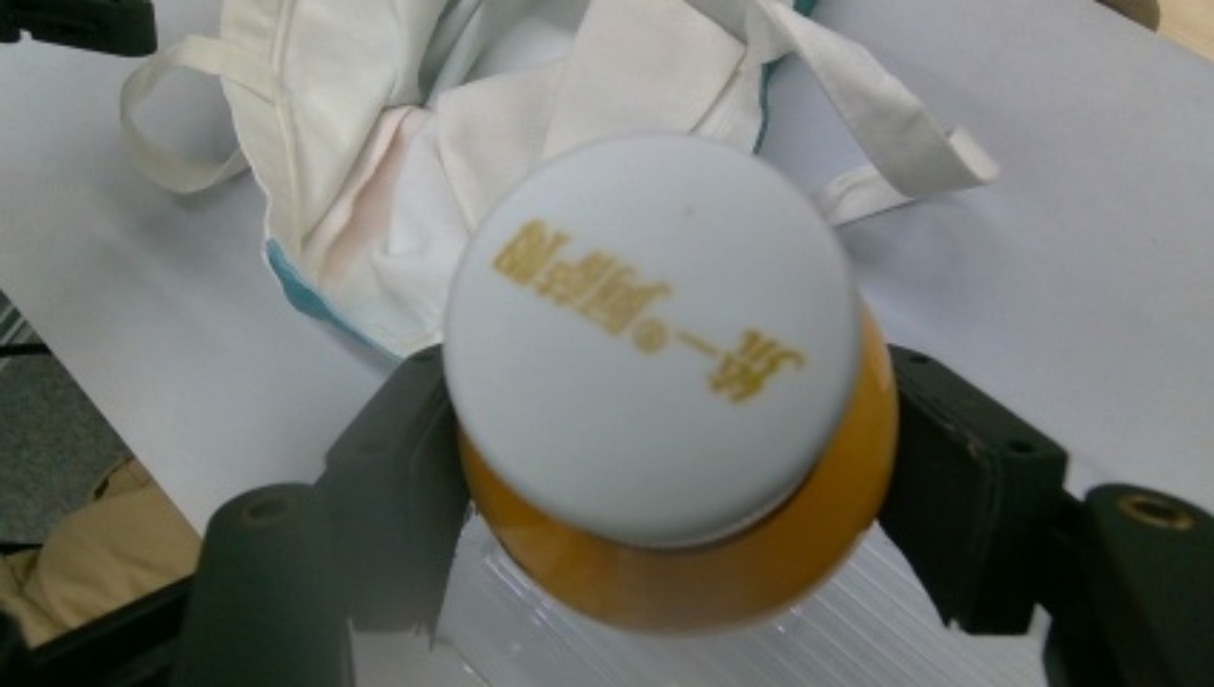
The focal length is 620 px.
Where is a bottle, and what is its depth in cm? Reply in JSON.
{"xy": [671, 379], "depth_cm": 5.8}
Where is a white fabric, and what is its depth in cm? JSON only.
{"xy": [359, 110], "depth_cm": 30.3}
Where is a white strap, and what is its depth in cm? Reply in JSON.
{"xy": [207, 55], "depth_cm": 28.7}
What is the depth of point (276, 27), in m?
0.318
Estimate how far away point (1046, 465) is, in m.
0.067
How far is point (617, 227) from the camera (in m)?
0.063
